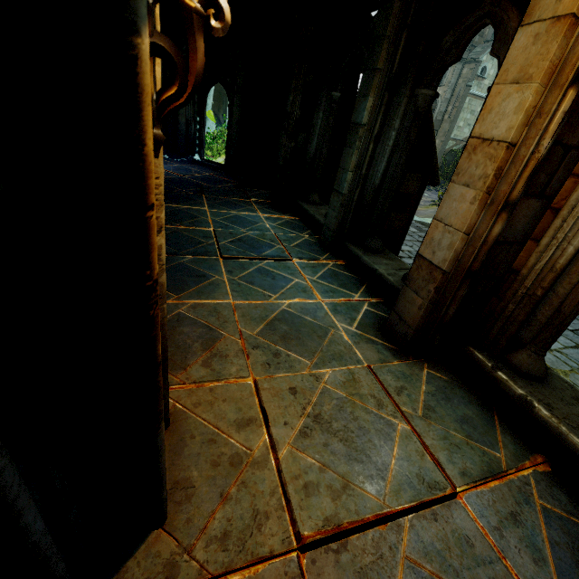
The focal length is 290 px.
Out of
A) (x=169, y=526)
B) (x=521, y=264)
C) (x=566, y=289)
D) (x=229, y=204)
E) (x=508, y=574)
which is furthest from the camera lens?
(x=229, y=204)

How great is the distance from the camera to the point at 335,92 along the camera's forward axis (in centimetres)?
553

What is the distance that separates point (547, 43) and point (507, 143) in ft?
1.84

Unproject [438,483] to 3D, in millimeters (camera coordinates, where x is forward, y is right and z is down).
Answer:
(1851, 951, 1240)

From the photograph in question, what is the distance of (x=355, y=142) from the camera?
13.7 ft

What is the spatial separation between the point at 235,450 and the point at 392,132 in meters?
4.16

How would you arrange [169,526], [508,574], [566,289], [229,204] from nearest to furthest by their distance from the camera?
[169,526] < [508,574] < [566,289] < [229,204]

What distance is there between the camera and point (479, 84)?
3250cm

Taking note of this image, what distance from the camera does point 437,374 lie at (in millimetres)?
2773

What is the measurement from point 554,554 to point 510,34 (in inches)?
157

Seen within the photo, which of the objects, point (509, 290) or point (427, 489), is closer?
point (427, 489)

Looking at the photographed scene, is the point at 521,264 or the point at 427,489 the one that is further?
the point at 521,264

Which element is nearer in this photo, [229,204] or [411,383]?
[411,383]

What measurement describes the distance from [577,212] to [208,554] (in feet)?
10.3

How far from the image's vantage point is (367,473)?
1.82 meters

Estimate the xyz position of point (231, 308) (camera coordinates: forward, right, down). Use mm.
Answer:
(3059, -616, 196)

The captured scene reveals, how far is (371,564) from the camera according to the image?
4.78ft

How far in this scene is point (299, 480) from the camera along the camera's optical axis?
1706 mm

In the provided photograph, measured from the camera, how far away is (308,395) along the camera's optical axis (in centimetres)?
226

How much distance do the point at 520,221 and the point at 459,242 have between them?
46 cm

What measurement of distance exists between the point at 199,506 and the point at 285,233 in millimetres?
4529

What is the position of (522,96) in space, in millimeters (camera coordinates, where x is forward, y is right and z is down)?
(1938, 1560, -1293)

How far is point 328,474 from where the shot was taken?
1.77 metres
